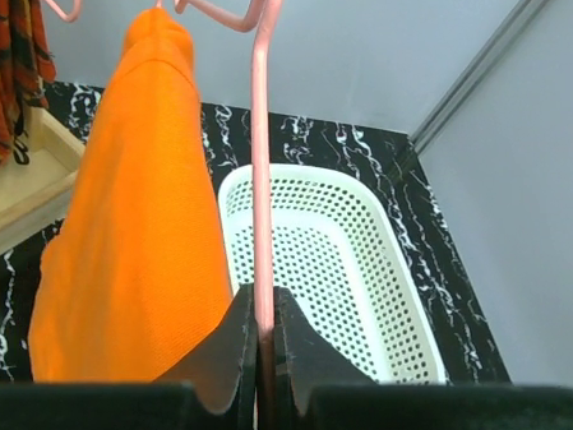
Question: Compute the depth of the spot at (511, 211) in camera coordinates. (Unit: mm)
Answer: About 775mm.

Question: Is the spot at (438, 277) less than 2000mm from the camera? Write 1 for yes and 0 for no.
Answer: 1

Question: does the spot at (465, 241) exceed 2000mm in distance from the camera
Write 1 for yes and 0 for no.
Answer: 0

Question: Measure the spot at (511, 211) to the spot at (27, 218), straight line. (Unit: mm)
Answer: approx 677mm

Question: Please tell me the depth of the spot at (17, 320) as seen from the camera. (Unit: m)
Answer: About 0.518m from the camera.

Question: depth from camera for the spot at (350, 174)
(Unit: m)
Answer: The camera is 0.853m from the spot at (350, 174).

